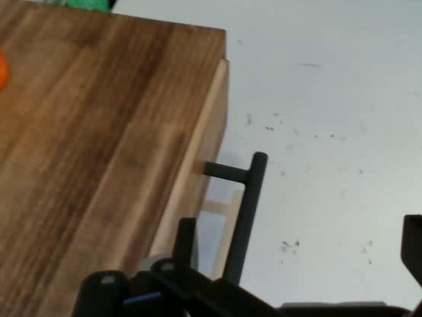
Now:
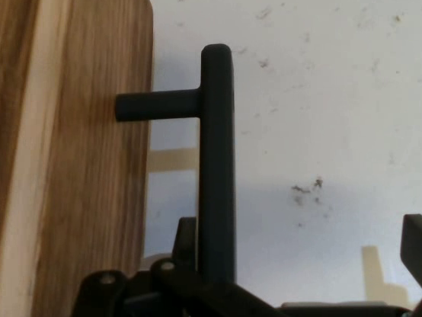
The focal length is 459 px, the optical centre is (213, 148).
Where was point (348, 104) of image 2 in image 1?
[323, 207]
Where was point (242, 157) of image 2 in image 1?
[258, 218]
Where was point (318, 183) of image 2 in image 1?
[297, 243]
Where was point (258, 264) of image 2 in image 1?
[253, 276]
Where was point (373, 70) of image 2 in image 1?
[341, 194]
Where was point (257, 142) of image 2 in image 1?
[268, 213]
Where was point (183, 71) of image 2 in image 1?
[236, 163]
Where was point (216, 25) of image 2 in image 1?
[261, 144]
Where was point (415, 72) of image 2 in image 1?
[363, 201]
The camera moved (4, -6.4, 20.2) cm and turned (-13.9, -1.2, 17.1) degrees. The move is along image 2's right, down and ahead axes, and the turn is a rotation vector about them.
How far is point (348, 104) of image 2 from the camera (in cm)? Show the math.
Same point in image 1: (323, 207)
Lens distortion: small
Without the rotation = (323, 207) rotated by (13.9, 1.2, -17.1) degrees = (330, 60)
Disparity in y = 60 - 104 = -44 px
Pixels from centre = 60 - 148 = -88 px
Depth = (focal length * move down - pixels from centre * move ahead) / disparity = (459 * (-6.4) - (-88) * 20.2) / (-44) = (-2937.6 - (-1777.6)) / (-44) = -1160 / (-44) = 26.4 cm
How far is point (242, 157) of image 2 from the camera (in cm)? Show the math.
Same point in image 1: (258, 218)
Lens distortion: small
Without the rotation = (258, 218) rotated by (13.9, 1.2, -17.1) degrees = (269, 90)
Disparity in y = 90 - 157 = -67 px
Pixels from centre = 90 - 148 = -58 px
Depth = (focal length * move down - pixels from centre * move ahead) / disparity = (459 * (-6.4) - (-58) * 20.2) / (-67) = (-2937.6 - (-1171.6)) / (-67) = -1766 / (-67) = 26.4 cm
